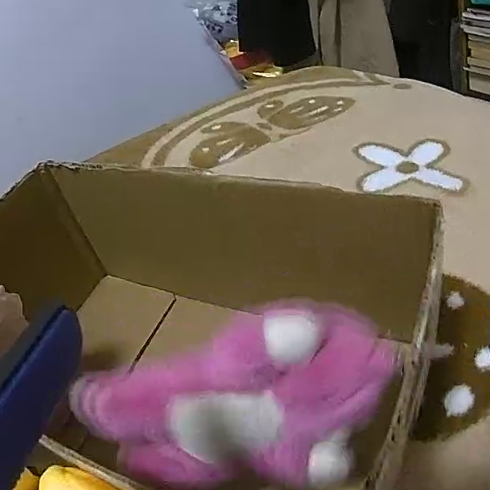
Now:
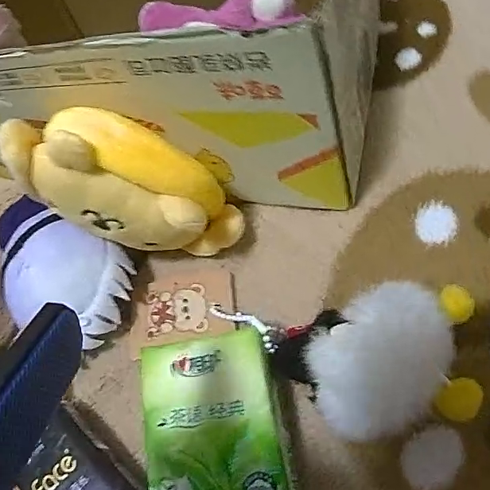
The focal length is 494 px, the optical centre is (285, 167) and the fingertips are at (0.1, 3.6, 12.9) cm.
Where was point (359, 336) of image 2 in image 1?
out of view
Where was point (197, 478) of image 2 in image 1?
out of view
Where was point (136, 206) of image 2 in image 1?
out of view
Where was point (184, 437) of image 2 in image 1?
out of view
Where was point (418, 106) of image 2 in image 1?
[457, 468]
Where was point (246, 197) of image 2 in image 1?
out of view
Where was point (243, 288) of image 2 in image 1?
out of view
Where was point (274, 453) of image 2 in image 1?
out of view
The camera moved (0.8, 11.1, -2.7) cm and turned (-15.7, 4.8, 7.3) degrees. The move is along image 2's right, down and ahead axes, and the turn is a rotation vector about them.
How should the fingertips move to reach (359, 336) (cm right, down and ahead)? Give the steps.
Same point in image 1: out of view, so can't triangulate
Estimated depth ≈ 15.9 cm
Right of the camera ≈ 2.5 cm
Down from the camera ≈ 5.7 cm
Offset = (right, down, depth) − fingertips = (2.5, 5.7, 15.9) − (0.1, 3.6, 12.9) = (2.4, 2.1, 3.0) cm
If I closed now, would that point be between the fingertips? no
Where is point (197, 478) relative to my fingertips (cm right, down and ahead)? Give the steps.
Same point in image 1: out of view, so can't triangulate
Estimated depth ≈ 14.8 cm
Right of the camera ≈ -3.1 cm
Down from the camera ≈ 11.1 cm
Offset = (right, down, depth) − fingertips = (-3.1, 11.1, 14.8) − (0.1, 3.6, 12.9) = (-3.2, 7.5, 1.9) cm
If I closed now, would that point be between the fingertips? no
